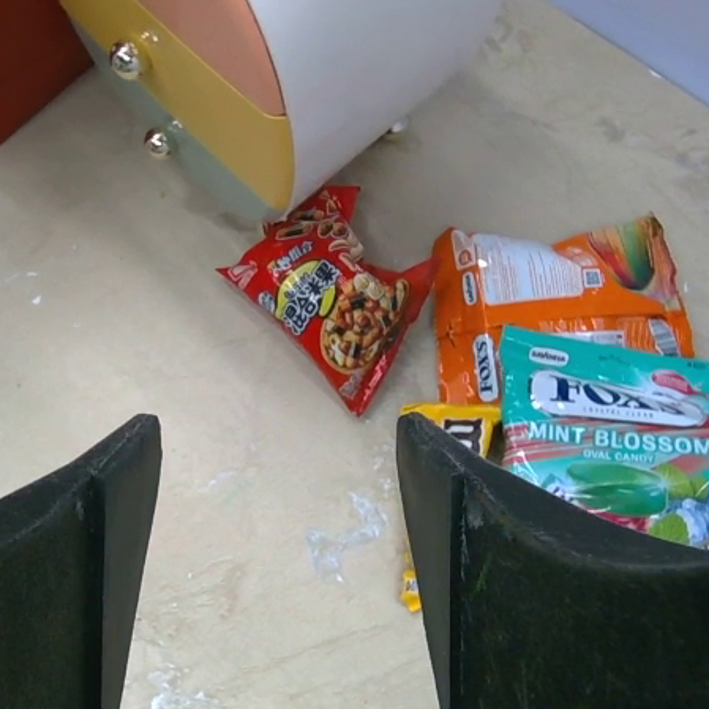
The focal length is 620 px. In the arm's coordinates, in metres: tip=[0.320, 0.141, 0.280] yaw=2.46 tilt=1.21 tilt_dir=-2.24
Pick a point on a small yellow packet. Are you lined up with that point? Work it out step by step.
Small yellow packet: at (469, 425)
Where the gripper would land if it went straight down: (295, 512)
Gap right in the image ≈ 0.110 m
Gap up in the image ≈ 0.050 m
Image right, in the arm's axes = (cos(yaw), sin(yaw)) = (cos(2.46), sin(2.46)) = (-0.777, 0.630)
Image up, in the arm's axes = (-sin(yaw), cos(yaw)) = (-0.630, -0.777)
Move = gap right · image right + gap up · image up = 0.110 · (-0.777, 0.630) + 0.050 · (-0.630, -0.777) = (-0.117, 0.030) m
Goal = tip + move = (0.320, 0.141) + (-0.117, 0.030) = (0.203, 0.171) m
Distance to move = √((-0.117)² + 0.030²) = 0.121 m
Lined up (within 0.02 m)? 0.121 ≥ 0.02, so no
